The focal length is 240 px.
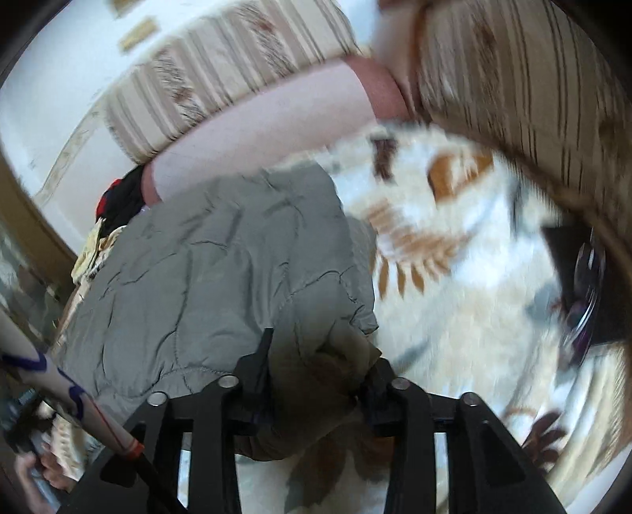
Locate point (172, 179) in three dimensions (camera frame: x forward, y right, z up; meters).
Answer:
(0.546, -0.385, 0.256)

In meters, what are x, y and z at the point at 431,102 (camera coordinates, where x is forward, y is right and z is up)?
(0.385, 0.259, 0.373)

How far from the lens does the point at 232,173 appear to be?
1.780ft

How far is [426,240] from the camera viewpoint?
0.789ft

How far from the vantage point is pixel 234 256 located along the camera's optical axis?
0.608 feet

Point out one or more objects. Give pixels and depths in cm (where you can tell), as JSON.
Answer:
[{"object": "white rod", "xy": [70, 396]}, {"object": "striped back cushion", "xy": [237, 79], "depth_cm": 45.5}]

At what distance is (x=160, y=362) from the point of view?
0.132 m

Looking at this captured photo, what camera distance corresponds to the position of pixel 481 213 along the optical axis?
22.9 centimetres

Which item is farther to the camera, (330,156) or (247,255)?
(330,156)

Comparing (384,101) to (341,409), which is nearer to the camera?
(341,409)

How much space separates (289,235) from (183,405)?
15.3 cm

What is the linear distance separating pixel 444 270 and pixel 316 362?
184 mm

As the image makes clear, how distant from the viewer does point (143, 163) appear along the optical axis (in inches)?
21.91

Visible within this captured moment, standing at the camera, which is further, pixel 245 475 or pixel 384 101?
pixel 384 101

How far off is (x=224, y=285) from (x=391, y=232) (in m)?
0.191

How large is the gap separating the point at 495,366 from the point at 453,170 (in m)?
0.280

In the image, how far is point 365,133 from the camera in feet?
1.565

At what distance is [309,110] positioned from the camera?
471mm
